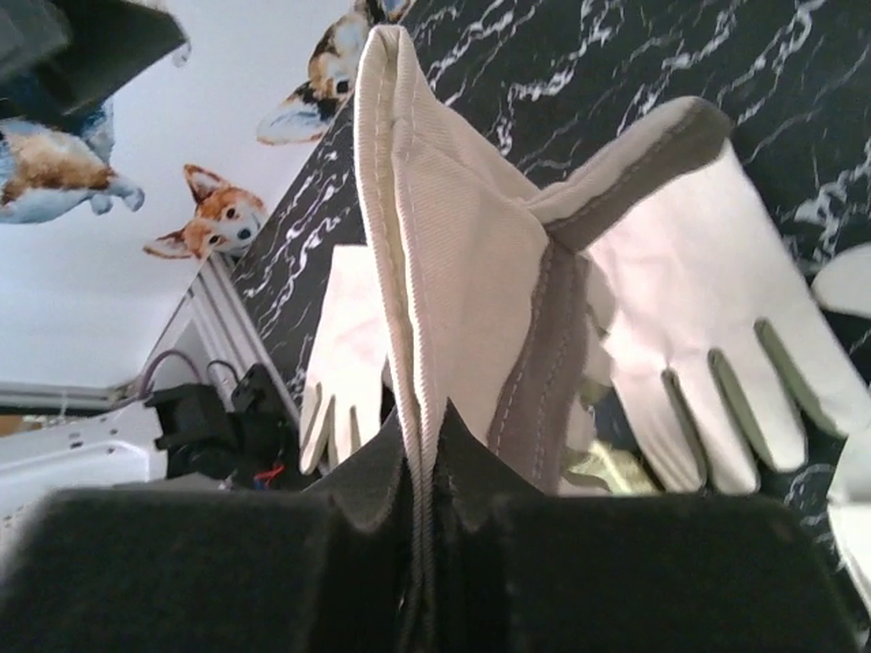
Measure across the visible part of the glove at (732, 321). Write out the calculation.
Real size ≈ 14.1 cm
Edges: (616, 386), (804, 282)
Apparent size = √((804 - 616)² + (386 - 282)²) = 215 px
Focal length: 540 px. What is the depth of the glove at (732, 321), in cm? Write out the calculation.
Distance from the camera = focal length × real size / apparent size = 540 × 14.1 / 215 = 35.4 cm
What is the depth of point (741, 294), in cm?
36.3
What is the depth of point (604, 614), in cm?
2.9
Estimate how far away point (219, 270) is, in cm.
76.2
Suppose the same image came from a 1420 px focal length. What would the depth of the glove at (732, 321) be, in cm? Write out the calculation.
Distance from the camera = focal length × real size / apparent size = 1420 × 14.1 / 215 = 93.1 cm
